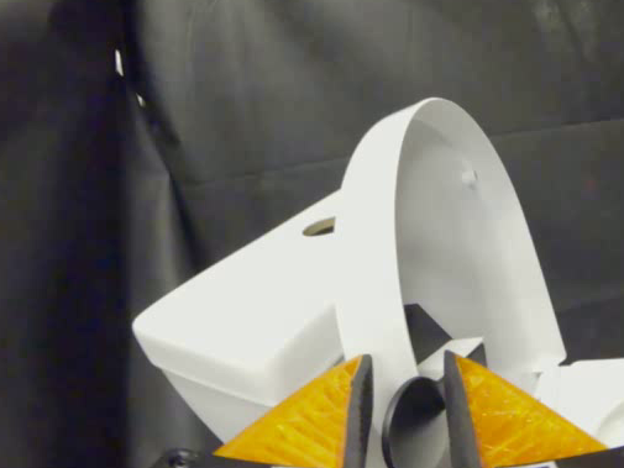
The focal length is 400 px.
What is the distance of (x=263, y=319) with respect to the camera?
0.204 meters

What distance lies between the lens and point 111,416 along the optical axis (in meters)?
0.446

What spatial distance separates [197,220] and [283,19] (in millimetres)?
401

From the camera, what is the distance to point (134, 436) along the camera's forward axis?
457mm

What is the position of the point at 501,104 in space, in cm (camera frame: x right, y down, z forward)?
(27.2, -22.1, 52.1)

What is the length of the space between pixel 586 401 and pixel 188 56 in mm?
798

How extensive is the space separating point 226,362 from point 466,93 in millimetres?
531

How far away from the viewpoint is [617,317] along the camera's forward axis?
1.963ft

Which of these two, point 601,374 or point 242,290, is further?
point 601,374

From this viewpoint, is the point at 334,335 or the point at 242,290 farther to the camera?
the point at 242,290

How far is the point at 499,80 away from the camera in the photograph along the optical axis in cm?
50.8

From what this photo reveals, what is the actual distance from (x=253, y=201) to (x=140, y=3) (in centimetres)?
46.3

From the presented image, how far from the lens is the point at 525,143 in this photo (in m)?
0.534

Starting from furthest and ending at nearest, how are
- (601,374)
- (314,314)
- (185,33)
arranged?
(185,33), (601,374), (314,314)

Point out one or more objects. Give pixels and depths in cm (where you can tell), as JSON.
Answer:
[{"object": "black cloth wall", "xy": [21, 178]}, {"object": "toilet lid", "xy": [442, 234]}, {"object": "white tank", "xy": [241, 320], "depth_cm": 20.7}]

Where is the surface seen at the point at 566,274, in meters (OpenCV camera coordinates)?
(0.431, 0.089, 0.595)

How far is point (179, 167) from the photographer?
651mm

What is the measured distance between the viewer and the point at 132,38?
577mm
